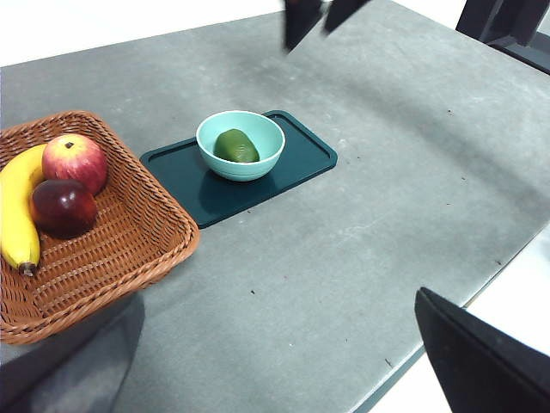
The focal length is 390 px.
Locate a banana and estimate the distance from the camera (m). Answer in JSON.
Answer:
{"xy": [15, 216], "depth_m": 0.408}

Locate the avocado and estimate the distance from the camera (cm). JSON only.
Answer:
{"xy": [235, 145], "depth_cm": 52.8}

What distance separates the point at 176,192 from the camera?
525 millimetres

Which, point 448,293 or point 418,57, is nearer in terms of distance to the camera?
point 448,293

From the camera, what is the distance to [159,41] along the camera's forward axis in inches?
31.69

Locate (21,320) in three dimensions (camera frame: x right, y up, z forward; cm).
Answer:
(-22.8, -10.0, 34.4)

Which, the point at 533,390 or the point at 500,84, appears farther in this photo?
the point at 500,84

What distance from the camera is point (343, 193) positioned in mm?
564

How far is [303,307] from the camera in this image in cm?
43.1

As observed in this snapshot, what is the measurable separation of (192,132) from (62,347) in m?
0.56

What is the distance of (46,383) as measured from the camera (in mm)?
80

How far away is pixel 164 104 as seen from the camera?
0.66 m

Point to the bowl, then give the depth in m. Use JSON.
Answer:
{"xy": [211, 130], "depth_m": 0.553}

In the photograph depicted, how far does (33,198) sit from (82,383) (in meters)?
0.39

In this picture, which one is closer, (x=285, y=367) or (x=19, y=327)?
(x=19, y=327)

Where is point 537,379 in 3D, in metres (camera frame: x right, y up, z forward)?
(0.048, -0.032, 0.073)

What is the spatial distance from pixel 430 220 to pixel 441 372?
469mm

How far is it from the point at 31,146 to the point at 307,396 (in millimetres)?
442

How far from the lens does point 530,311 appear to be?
1.520ft

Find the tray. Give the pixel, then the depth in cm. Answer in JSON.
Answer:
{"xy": [300, 158], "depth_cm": 60.4}

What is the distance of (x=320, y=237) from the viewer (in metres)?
0.50
